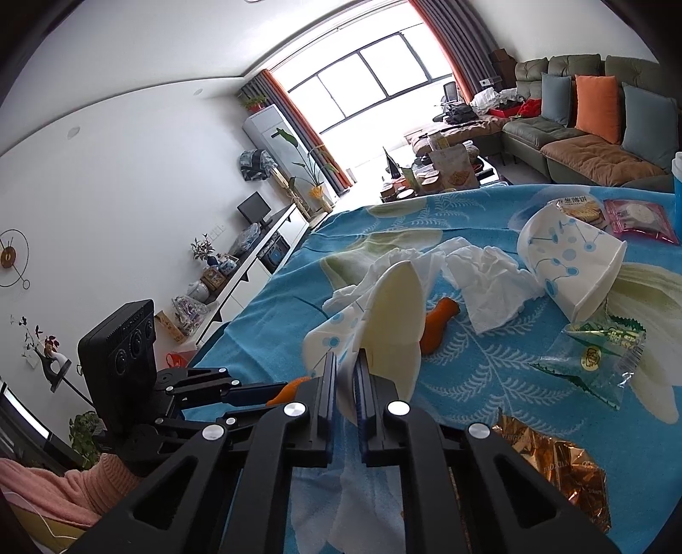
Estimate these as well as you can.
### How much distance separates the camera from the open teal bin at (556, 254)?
No open teal bin in view, so I can't say.

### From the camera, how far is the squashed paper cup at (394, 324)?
That's 13.3 centimeters.

